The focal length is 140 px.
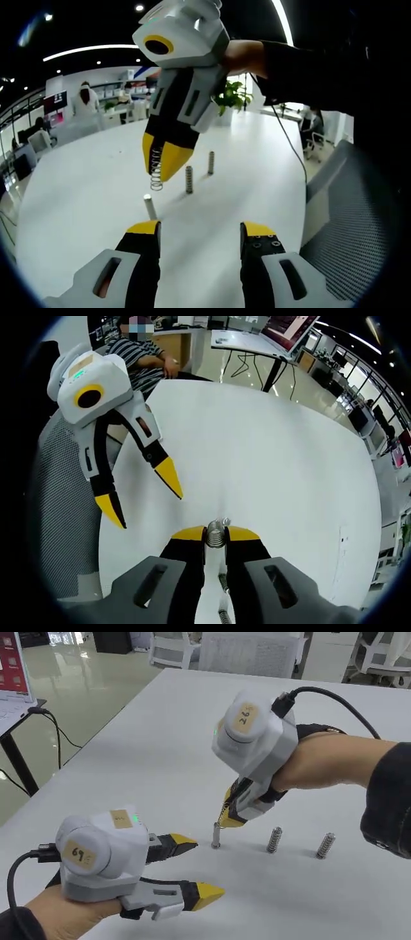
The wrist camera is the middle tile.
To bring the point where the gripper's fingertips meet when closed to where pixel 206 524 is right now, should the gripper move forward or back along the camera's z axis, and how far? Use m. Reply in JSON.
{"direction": "forward", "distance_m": 0.084}

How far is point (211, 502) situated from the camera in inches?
8.92

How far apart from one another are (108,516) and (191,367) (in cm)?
227.3

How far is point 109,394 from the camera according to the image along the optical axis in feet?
0.288

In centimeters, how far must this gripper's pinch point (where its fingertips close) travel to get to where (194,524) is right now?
9.4

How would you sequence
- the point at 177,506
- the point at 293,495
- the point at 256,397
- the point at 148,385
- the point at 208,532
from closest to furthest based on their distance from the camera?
1. the point at 208,532
2. the point at 177,506
3. the point at 293,495
4. the point at 256,397
5. the point at 148,385

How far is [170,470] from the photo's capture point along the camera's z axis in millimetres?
143

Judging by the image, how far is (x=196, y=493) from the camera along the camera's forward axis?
0.231 metres

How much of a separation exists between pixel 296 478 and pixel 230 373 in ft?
7.134

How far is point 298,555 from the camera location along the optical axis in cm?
19.0

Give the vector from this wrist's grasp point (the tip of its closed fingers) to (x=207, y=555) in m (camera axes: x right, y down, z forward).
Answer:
(-0.009, 0.081, 0.061)

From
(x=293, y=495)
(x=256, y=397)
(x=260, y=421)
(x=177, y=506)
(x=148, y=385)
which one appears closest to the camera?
(x=177, y=506)

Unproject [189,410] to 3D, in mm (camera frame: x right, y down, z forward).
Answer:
(-54, -141, 315)

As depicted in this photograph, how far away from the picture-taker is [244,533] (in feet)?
0.290

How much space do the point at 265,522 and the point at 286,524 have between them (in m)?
0.050

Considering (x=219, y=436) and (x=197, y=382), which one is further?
(x=197, y=382)

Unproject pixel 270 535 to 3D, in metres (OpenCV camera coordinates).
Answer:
(0.107, 0.125, 0.208)

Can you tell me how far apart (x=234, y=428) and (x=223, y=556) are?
0.869ft

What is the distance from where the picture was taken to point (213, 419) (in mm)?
309

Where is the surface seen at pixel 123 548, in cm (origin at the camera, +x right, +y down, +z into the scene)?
(-15.4, 14.5, 16.9)

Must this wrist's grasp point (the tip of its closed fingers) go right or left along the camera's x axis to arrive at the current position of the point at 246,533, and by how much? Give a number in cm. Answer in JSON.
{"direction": "right", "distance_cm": 2.2}

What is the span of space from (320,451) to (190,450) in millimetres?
379

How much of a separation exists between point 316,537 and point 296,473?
0.164 meters

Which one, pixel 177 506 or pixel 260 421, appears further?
pixel 260 421

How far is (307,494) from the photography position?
0.250m

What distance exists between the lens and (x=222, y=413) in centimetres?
32.2
